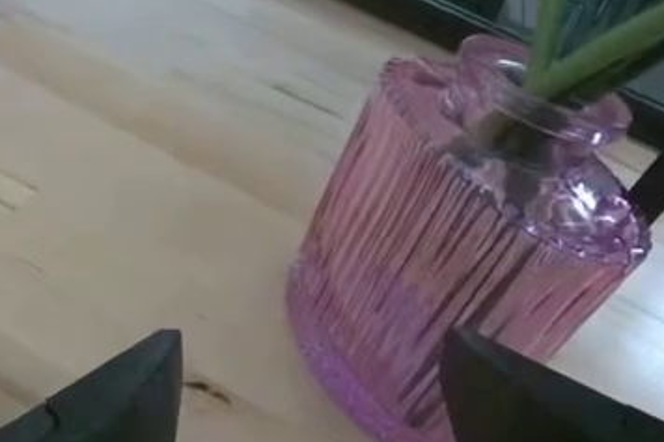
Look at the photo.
(1) What's the left-right and up-down distance between where the gripper is pointing and the pink vase @ 459,245?
Solution: Just 3 centimetres right and 2 centimetres up.
